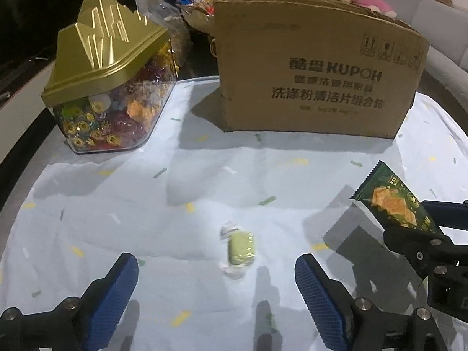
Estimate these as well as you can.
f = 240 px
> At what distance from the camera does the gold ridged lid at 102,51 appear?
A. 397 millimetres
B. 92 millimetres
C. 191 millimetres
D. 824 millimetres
C
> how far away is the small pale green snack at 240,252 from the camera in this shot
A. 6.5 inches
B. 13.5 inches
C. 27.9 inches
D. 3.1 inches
A
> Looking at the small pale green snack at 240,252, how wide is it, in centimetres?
1.9 centimetres
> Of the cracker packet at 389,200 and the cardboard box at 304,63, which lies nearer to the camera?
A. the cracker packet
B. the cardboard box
A
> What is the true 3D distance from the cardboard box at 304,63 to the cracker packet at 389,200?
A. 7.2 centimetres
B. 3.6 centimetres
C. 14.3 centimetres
C
